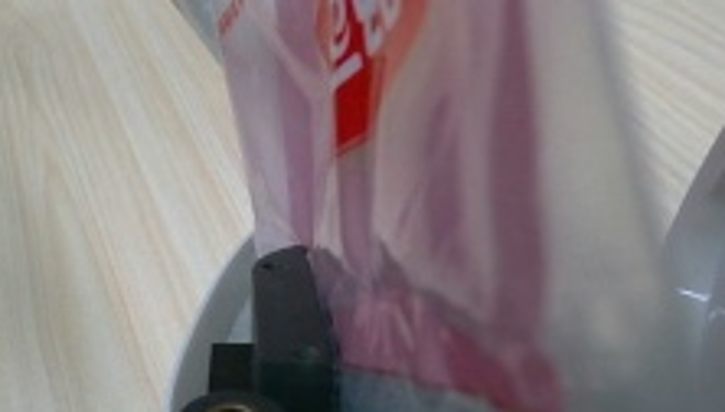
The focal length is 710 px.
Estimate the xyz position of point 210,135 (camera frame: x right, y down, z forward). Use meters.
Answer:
(-0.071, -0.033, 0.329)

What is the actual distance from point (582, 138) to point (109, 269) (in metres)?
0.242

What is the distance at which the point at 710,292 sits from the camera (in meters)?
0.130

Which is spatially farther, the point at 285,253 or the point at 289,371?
the point at 285,253

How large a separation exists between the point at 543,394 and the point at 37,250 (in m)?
0.267

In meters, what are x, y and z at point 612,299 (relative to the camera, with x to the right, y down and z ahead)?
(0.023, 0.009, 0.070)

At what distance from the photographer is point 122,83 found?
0.357 meters

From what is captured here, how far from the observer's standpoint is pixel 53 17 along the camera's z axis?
399mm

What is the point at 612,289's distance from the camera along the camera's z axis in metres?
0.070

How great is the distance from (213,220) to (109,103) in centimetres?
10.2

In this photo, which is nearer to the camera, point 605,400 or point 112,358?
point 605,400

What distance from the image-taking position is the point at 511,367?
7.2cm

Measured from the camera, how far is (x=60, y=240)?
0.290 metres

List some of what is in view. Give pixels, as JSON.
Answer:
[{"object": "pouch", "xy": [413, 67]}]

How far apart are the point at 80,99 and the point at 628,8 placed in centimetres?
27.5

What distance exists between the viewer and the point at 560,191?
0.073m

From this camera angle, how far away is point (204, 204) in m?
0.301

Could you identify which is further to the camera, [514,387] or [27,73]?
[27,73]
